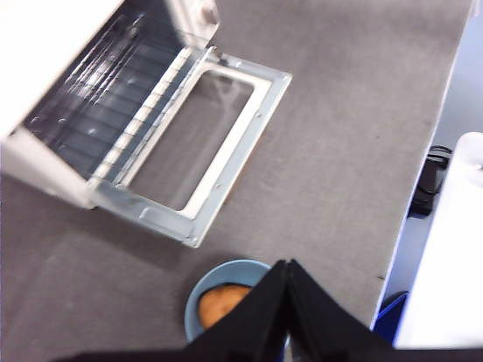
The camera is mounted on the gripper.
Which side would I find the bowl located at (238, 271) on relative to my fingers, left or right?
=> left
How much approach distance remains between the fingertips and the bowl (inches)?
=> 11.8 inches
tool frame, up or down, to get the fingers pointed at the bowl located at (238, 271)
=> down
